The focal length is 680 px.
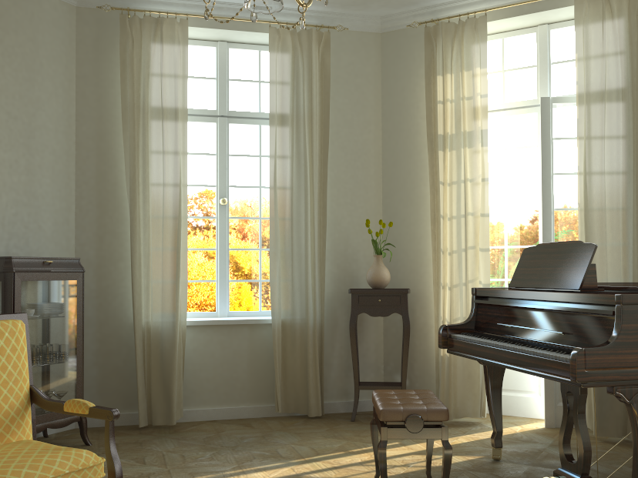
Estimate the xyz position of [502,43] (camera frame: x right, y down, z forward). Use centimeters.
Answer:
(163, -175, 615)

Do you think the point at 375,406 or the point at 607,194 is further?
the point at 607,194

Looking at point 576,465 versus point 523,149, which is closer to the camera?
point 576,465

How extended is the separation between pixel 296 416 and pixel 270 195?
1943 millimetres

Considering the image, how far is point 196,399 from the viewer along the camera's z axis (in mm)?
5813

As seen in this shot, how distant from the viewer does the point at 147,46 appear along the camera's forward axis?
569 cm

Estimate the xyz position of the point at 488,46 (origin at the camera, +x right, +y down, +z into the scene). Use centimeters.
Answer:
(153, -174, 621)

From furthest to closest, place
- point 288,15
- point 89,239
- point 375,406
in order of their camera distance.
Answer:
1. point 288,15
2. point 89,239
3. point 375,406

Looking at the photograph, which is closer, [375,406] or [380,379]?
[375,406]

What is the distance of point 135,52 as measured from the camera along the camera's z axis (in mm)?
5663

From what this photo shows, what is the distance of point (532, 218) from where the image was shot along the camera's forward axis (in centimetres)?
595

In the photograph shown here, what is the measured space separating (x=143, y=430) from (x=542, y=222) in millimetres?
3638

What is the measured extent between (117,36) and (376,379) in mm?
3755

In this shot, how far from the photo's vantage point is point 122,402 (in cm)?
566

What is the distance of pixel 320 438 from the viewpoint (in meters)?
5.18

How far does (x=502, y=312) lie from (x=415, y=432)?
3.77 ft

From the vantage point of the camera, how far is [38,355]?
15.3 feet

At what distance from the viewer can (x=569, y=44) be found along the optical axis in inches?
230

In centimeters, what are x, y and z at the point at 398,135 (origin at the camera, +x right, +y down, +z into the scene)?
(73, -94, 627)

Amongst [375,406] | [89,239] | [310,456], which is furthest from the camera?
[89,239]

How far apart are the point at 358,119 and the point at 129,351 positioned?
2891mm

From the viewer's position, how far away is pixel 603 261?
512 cm

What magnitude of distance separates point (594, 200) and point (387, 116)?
203cm
